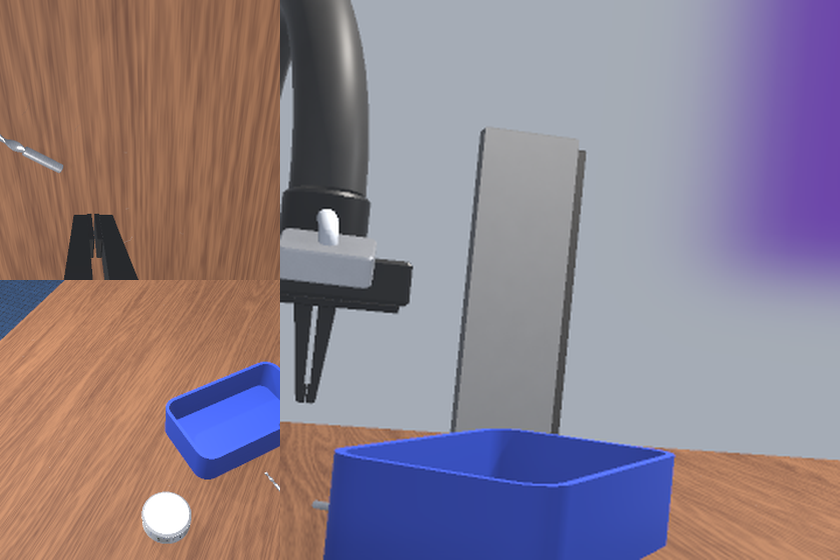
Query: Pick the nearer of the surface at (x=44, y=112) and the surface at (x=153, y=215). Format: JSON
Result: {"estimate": "surface at (x=44, y=112)"}
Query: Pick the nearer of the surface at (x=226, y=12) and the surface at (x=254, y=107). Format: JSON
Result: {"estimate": "surface at (x=226, y=12)"}
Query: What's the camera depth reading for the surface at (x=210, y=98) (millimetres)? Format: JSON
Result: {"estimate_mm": 200}
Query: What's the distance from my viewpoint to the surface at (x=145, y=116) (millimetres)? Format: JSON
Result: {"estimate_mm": 195}
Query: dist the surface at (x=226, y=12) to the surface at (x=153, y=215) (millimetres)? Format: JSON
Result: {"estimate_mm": 135}
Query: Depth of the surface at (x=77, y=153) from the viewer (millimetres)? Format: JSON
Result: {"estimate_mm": 195}
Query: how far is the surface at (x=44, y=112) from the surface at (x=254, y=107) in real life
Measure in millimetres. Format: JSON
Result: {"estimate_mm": 128}
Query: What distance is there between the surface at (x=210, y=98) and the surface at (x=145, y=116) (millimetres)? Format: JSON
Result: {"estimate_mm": 40}
